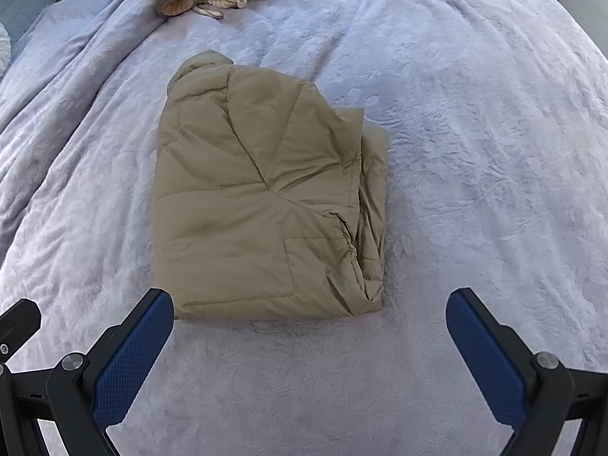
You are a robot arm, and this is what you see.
the big tan padded jacket physical width - 11 in
